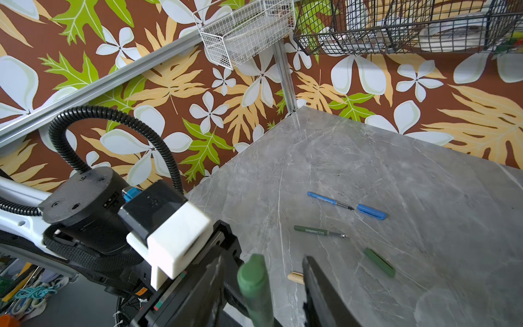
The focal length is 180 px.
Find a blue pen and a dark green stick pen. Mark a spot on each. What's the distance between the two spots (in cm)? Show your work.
Blue pen: at (364, 209), depth ~ 43.0 cm
Dark green stick pen: at (309, 229), depth ~ 44.4 cm
Gap in the image plane ~ 13.3 cm
Depth gap = 44.4 - 43.0 = 1.4 cm
Total distance = sqrt(gap in the image plane**2 + depth gap**2) = sqrt(13.3**2 + 1.4**2) = 13.4 cm
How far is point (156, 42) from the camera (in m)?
0.532
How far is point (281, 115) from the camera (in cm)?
90.8
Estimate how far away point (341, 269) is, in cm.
37.3
